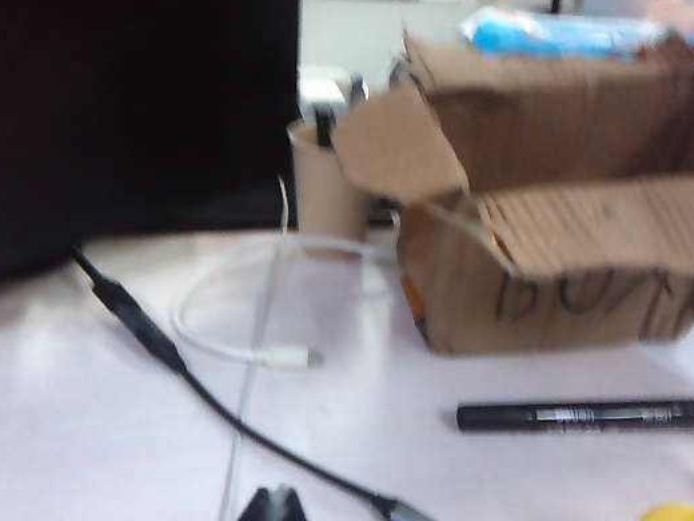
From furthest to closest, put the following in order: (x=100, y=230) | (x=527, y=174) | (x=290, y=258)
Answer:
1. (x=290, y=258)
2. (x=527, y=174)
3. (x=100, y=230)

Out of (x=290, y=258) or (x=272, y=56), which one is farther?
(x=290, y=258)

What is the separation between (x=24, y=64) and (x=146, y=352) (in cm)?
17.1

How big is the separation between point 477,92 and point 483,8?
0.302 m

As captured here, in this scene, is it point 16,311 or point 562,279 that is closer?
point 562,279

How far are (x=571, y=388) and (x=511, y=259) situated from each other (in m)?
0.148

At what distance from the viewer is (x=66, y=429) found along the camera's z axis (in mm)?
309

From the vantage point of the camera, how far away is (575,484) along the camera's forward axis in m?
0.302

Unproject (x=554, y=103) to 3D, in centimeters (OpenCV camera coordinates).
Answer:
(13.1, -9.9, 38.8)

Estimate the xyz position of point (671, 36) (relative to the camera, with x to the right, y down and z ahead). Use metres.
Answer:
(0.222, -0.153, 0.421)

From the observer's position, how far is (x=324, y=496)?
11.19 inches

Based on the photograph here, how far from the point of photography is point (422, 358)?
0.380 meters

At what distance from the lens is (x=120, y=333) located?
0.381m

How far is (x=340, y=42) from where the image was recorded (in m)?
0.615

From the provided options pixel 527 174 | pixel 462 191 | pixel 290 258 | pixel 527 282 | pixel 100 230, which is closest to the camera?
pixel 462 191

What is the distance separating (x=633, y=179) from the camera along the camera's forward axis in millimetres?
432

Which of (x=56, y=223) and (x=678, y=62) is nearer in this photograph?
(x=56, y=223)

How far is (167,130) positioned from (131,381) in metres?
0.157

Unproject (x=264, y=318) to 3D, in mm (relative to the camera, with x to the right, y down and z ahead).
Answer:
(-55, 39, 406)

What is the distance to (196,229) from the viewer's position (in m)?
0.504

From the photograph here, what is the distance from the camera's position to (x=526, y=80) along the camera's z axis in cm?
38.5

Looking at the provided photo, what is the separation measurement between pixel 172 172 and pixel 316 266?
130 mm

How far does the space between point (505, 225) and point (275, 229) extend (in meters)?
0.275
